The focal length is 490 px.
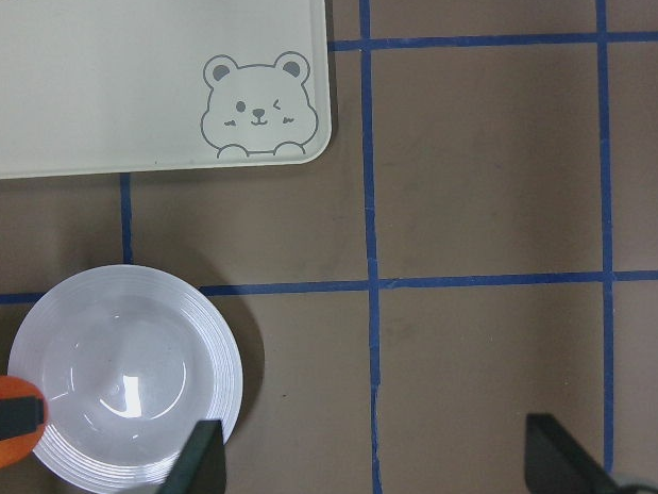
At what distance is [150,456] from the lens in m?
0.486

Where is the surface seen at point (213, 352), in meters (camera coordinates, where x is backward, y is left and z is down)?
(-0.472, 0.110, 0.101)

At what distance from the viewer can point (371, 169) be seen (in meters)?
0.494

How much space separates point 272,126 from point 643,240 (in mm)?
391

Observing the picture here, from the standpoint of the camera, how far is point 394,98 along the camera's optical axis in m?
0.492

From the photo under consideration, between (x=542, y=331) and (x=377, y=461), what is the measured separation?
214mm

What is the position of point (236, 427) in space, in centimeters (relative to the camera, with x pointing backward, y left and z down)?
(-50.3, 9.4, 18.3)

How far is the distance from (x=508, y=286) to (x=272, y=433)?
0.282 meters

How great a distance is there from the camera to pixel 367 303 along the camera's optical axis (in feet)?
1.636

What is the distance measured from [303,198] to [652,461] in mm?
450

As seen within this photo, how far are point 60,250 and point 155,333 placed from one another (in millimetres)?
128

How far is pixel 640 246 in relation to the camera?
49.6cm

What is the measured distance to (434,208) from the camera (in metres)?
0.496

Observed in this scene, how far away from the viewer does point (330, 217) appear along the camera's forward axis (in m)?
0.496

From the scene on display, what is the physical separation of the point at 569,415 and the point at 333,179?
34.1 centimetres

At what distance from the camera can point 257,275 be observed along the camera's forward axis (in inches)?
19.62

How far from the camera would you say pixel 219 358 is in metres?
0.472

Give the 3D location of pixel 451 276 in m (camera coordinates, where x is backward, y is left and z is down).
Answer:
(-0.498, -0.123, 0.030)
